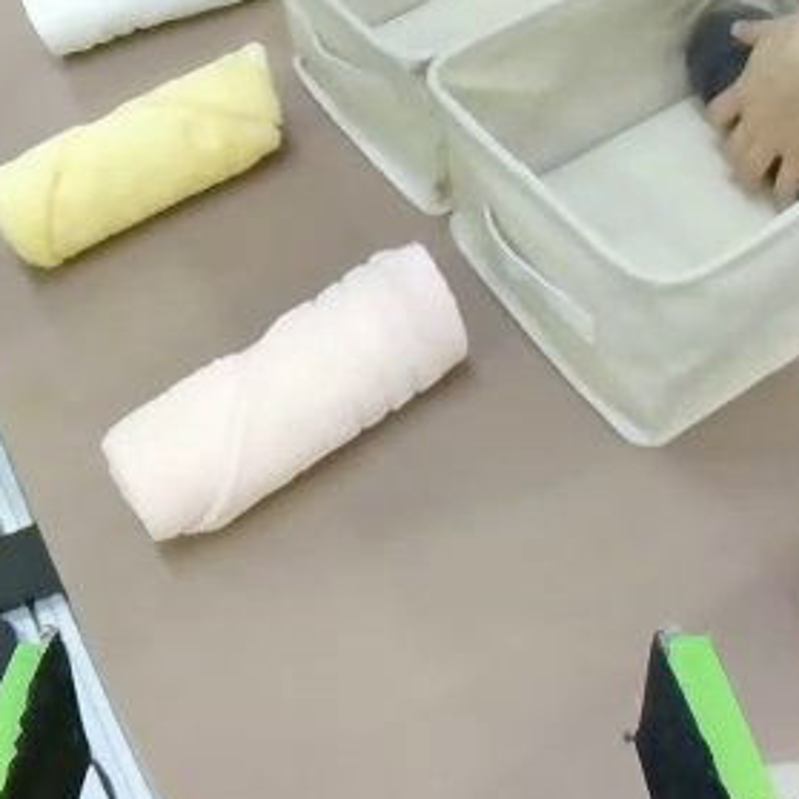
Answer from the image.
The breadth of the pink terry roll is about 7 centimeters.
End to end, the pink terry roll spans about 21 centimeters.
